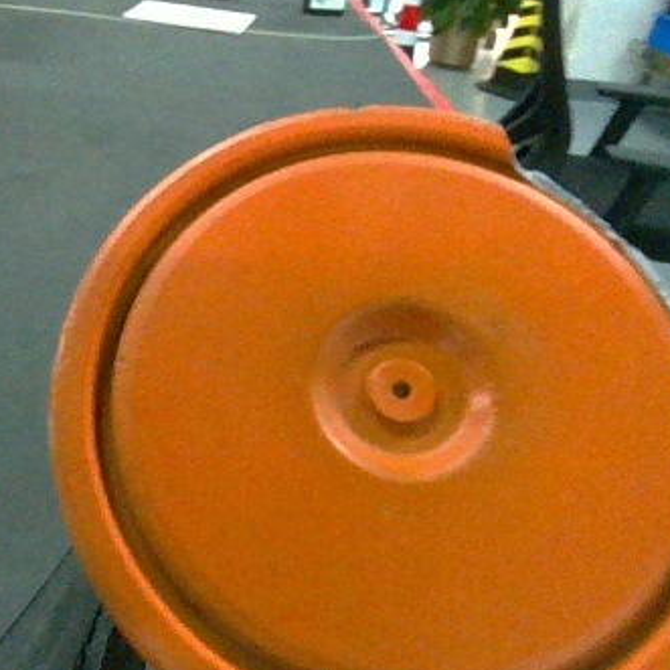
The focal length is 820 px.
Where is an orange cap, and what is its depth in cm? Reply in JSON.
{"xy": [411, 488], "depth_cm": 6.6}
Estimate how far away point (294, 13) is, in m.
1.564
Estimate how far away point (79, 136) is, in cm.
91.1
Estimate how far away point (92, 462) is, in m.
0.067
